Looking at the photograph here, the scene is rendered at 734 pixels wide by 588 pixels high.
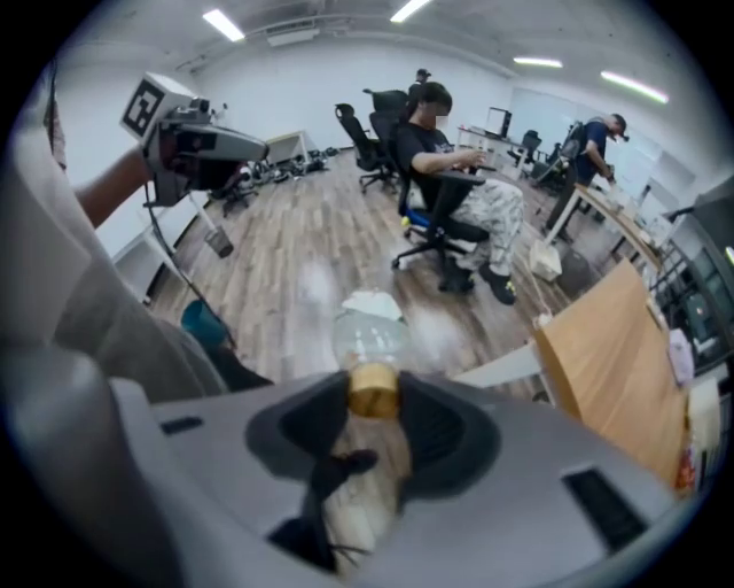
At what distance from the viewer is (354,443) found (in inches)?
25.36

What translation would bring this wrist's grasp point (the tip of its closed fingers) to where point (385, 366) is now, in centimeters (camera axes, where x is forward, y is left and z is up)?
(-0.7, -1.6, 0.4)

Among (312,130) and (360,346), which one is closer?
(360,346)

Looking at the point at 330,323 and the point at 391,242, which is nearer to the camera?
the point at 330,323

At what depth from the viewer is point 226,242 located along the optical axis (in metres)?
1.487

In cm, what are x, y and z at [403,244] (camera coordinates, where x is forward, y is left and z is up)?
(140.8, -26.5, 36.3)

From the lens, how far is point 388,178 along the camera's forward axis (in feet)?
6.953

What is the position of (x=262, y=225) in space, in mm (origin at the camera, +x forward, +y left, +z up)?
(1762, 1284, 722)

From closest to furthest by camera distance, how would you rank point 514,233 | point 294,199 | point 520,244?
point 514,233 < point 520,244 < point 294,199

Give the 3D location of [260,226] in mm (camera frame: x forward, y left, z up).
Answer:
(1747, 1288, 703)

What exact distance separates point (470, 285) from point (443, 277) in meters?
0.204

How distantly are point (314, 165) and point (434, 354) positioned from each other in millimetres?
3656

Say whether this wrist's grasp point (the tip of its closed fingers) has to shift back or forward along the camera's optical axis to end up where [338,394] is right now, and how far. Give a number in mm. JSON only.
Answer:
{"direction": "back", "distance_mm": 22}

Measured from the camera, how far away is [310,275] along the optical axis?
1260 millimetres

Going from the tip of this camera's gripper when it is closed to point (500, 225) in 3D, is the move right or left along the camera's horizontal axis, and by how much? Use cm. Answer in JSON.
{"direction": "right", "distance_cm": 60.5}

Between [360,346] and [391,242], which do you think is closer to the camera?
[360,346]

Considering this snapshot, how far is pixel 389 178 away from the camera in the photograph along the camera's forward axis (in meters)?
2.124

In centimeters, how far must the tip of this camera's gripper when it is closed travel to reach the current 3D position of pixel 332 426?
4.0

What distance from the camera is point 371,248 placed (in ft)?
4.571

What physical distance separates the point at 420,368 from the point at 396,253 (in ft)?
2.836

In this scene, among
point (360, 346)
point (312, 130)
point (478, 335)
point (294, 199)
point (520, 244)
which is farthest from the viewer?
point (312, 130)

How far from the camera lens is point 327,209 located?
184.2 centimetres

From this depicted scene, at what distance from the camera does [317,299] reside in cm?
112.7

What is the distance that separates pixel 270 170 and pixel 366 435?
4.015 meters

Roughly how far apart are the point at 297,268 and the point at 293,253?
0.686 feet

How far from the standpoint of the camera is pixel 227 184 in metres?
0.172

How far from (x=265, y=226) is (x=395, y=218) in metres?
1.453
